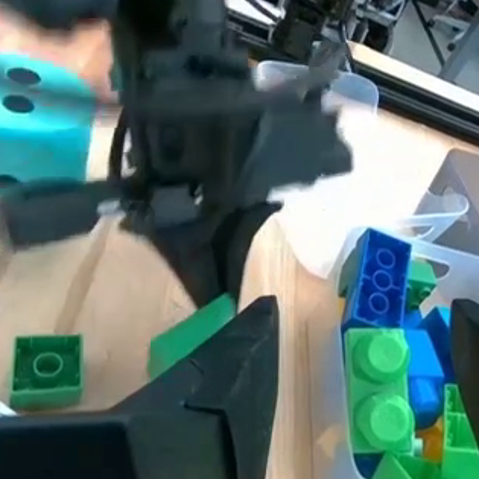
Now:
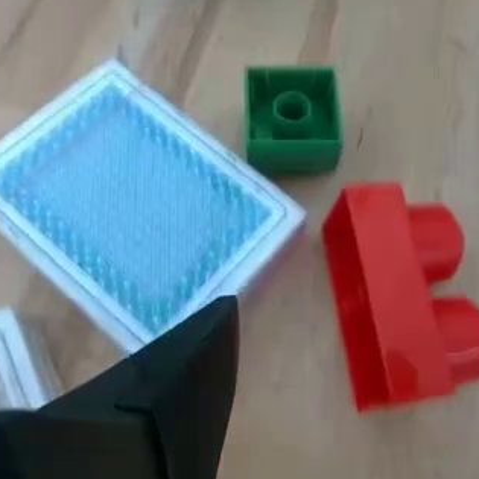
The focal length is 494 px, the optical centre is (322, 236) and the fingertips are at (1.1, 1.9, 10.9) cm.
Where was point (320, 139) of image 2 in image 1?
[66, 386]
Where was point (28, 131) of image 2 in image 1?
out of view
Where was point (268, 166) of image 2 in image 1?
[24, 407]
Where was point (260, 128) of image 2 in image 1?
[21, 382]
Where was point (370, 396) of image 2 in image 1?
out of view
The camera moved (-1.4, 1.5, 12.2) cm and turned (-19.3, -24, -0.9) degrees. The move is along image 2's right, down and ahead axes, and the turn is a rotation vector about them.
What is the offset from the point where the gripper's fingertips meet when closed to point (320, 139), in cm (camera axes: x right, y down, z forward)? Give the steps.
Match in image 1: (66, 386)
Lens distortion: small
With the camera's turn undone = (66, 386) rotated by (19.3, 24, 0.9) degrees = (298, 204)
Parallax in y = 204 - 139 = 65 px
Pixels from centre = 204 - 236 = -32 px
Depth = (focal length * move down - pixels from centre * move ahead) / parallax = (494 * 1.5 - (-32) * 12.2) / 65 = (741 - (-390.4)) / 65 = 1131.4 / 65 = 17.4 cm
Right of the camera = (x - centre x) * depth / focal length = (320 - 322) * 17.4 / 494 = -0.1 cm
Down from the camera = (y - centre y) * depth / focal length = (139 - 236) * 17.4 / 494 = -3.4 cm
From the fingertips = (right, down, depth) - fingertips = (-0.1, -3.4, 17.4) - (1.1, 1.9, 10.9) = (-1.2, -5.3, 6.5) cm
Between the fingers? no
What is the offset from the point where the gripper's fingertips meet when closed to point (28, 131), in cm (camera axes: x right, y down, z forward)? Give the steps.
Match in image 1: out of view, so can't triangulate
Depth ≈ 15.6 cm
Right of the camera = (x - centre x) * depth / focal length = (28 - 322) * 15.6 / 494 = -9.3 cm
Down from the camera = (y - centre y) * depth / focal length = (131 - 236) * 15.6 / 494 = -3.3 cm
From the fingertips = (right, down, depth) - fingertips = (-9.3, -3.3, 15.6) - (1.1, 1.9, 10.9) = (-10.4, -5.2, 4.7) cm
Between the fingers? no
